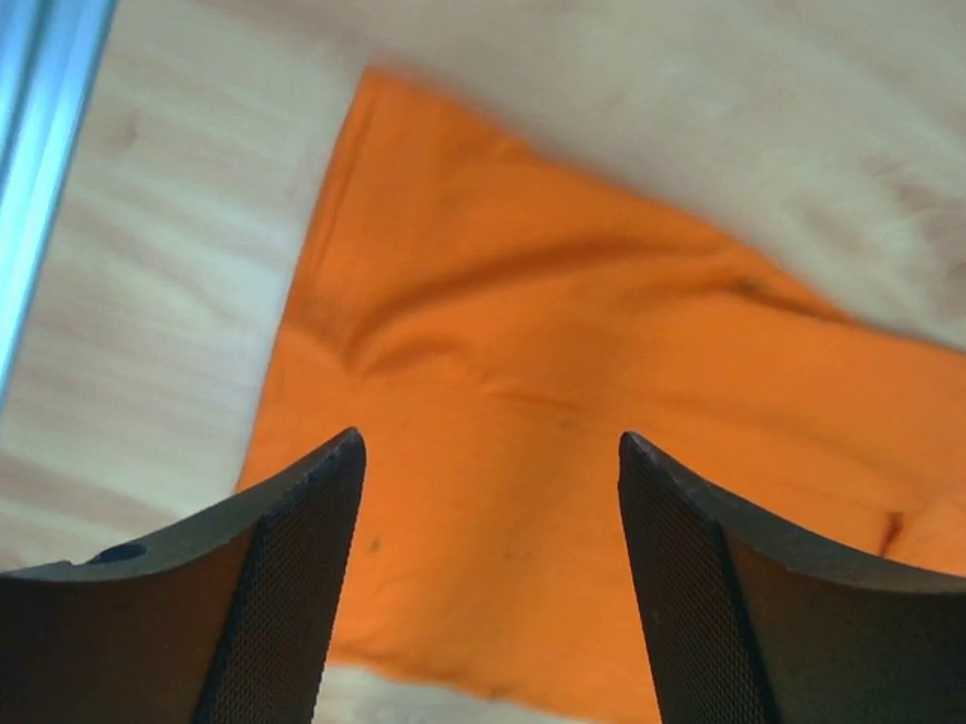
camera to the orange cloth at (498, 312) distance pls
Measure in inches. 11.4 inches
